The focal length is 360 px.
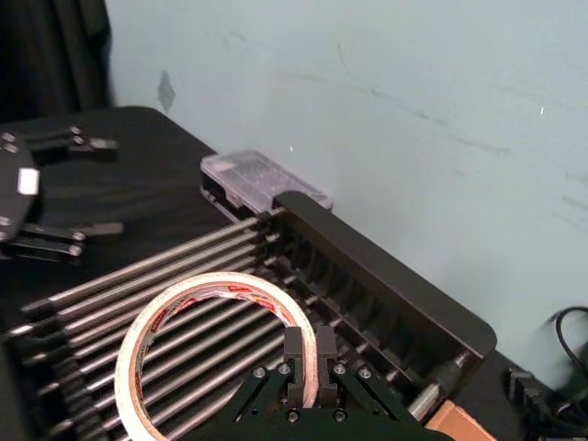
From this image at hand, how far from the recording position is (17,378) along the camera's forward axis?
18.4cm

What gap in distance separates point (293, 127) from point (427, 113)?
7.14 inches

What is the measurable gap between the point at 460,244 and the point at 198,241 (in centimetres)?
23.0

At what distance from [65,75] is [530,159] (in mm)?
904

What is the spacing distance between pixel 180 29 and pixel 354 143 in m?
0.388

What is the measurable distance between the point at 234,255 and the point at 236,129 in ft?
0.900

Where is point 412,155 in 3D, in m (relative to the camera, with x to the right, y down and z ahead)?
(0.108, -0.065, 0.333)

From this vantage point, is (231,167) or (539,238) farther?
(231,167)

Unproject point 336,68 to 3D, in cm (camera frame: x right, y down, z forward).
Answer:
(4.1, -16.1, 36.8)

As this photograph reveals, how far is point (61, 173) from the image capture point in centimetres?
49.5

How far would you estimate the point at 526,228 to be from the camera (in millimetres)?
278

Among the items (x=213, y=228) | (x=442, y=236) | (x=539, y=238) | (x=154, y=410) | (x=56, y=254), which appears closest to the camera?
(x=56, y=254)

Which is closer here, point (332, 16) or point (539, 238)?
point (539, 238)

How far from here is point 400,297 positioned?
0.258 m

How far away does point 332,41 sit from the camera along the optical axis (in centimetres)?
36.1

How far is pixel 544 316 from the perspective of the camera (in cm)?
29.1

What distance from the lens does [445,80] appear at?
28.9 centimetres

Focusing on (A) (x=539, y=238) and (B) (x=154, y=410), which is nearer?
(B) (x=154, y=410)

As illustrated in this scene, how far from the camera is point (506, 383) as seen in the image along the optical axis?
12.12 inches

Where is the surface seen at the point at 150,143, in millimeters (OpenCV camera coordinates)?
(-244, -137, 602)

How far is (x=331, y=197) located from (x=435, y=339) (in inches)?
8.97

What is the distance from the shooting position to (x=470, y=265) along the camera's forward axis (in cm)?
32.6

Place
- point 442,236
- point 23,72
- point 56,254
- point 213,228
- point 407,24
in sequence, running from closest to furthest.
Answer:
1. point 56,254
2. point 407,24
3. point 442,236
4. point 213,228
5. point 23,72
